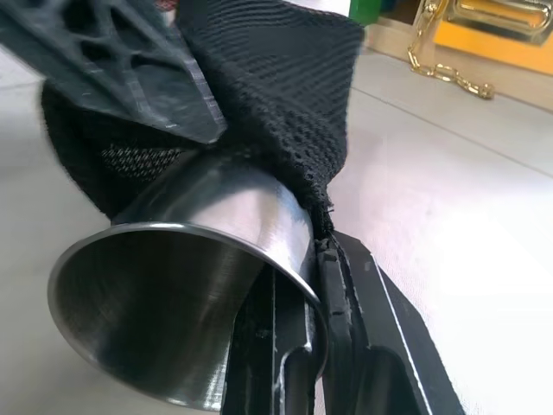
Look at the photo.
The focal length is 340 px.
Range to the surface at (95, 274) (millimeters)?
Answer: about 74 mm
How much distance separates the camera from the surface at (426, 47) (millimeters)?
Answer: about 312 mm
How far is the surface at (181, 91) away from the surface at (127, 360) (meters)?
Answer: about 0.062 m
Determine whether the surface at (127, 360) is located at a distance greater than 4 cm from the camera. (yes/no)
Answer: yes
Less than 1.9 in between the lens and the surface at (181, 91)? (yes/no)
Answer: no
